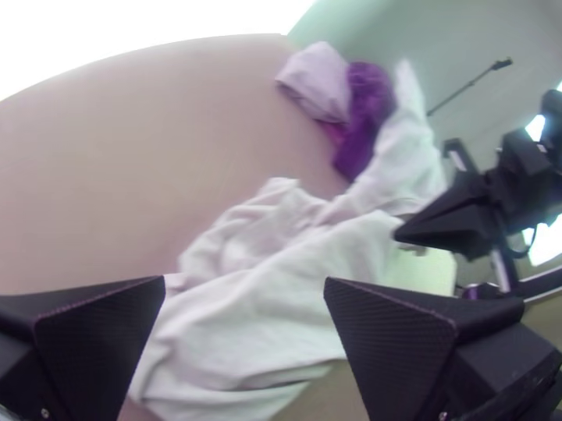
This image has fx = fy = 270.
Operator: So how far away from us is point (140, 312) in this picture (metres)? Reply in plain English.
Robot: Point (140, 312) has a depth from the camera of 0.077m.
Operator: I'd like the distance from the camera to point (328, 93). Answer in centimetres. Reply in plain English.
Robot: Point (328, 93) sits 40.9cm from the camera.
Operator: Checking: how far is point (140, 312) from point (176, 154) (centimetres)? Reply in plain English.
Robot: The vector from point (140, 312) to point (176, 154) has a length of 21.3cm.
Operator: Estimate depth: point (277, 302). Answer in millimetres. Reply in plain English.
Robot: The distance from the camera to point (277, 302) is 188mm.
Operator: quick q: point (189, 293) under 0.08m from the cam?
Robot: Nope
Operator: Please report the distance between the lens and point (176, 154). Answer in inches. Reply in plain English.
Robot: The estimated depth of point (176, 154) from the camera is 10.2in.
